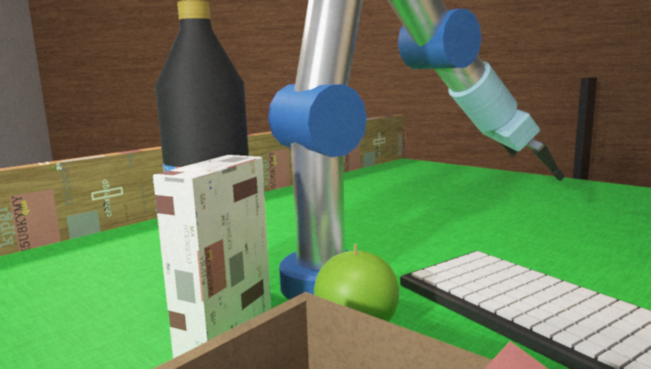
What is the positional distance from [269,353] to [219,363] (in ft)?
0.14

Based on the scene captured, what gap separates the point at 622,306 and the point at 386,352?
27.8 cm

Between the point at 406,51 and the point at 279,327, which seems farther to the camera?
the point at 406,51

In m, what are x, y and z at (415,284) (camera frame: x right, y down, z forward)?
(0.099, 0.110, 0.542)

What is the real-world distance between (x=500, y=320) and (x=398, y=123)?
0.93m

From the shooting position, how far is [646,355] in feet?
1.27

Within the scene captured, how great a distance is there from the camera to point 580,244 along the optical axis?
26.77 inches

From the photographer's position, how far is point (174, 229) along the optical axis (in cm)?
40.0

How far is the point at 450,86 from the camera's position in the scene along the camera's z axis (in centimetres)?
67.4

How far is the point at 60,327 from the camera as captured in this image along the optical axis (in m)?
0.49

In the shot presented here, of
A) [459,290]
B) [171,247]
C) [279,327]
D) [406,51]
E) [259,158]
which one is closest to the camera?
[279,327]

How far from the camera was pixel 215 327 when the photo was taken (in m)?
0.42

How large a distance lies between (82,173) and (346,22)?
19.93 inches

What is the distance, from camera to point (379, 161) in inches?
51.19

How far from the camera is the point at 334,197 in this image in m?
0.52

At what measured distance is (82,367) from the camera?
1.400ft

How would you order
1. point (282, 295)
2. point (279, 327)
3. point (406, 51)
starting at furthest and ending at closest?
point (406, 51)
point (282, 295)
point (279, 327)

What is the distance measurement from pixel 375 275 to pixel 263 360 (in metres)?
0.14

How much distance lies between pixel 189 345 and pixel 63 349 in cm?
13.1

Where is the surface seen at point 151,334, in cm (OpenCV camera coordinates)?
(-16.7, 14.4, 47.7)

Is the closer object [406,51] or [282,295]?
[282,295]

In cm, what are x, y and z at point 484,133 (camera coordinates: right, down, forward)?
(24.5, -7.9, 76.2)
